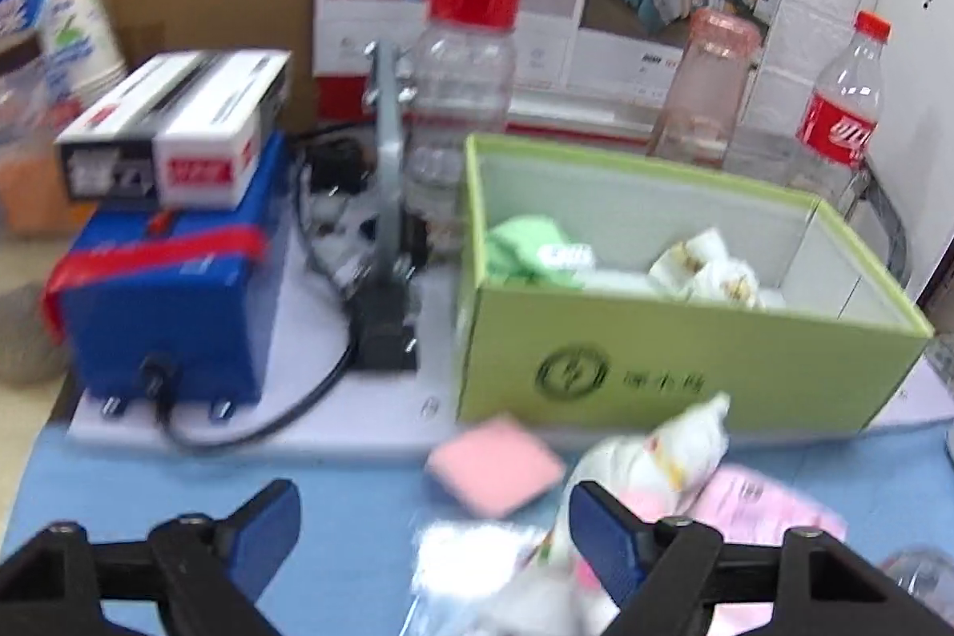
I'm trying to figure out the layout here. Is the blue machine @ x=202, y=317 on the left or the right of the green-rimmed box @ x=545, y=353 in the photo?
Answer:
left
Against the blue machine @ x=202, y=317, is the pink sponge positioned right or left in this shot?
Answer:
right
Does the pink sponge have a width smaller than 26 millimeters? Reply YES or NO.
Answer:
NO
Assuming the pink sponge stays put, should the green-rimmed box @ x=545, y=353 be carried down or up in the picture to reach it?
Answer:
down
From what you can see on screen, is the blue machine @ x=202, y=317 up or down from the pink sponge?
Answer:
up
